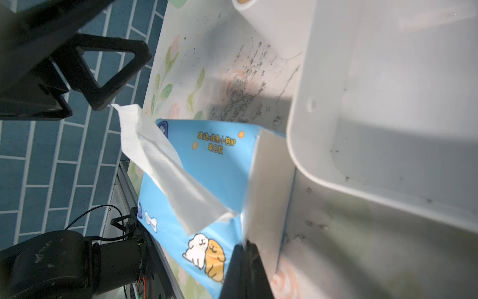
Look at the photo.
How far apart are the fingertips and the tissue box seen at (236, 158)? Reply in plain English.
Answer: Looks like 4.9 cm.
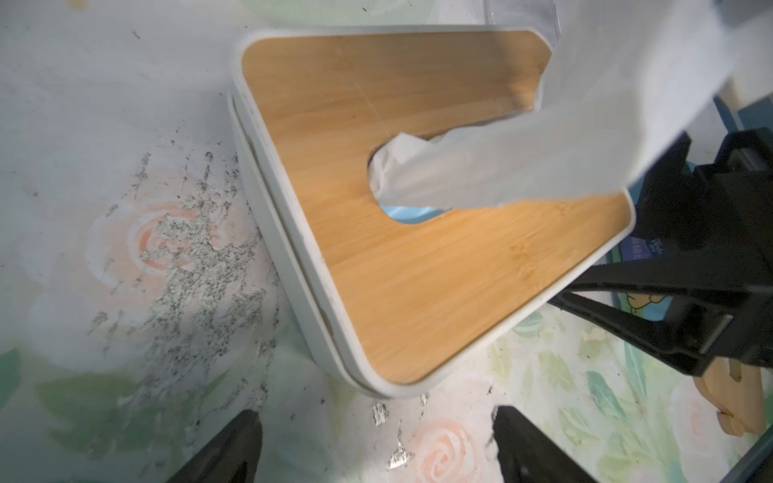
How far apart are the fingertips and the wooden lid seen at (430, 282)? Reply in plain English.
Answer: Looks like 4.6 cm.
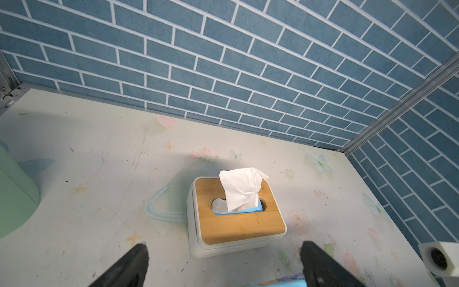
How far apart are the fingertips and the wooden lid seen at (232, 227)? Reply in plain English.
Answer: Looks like 19.3 cm.
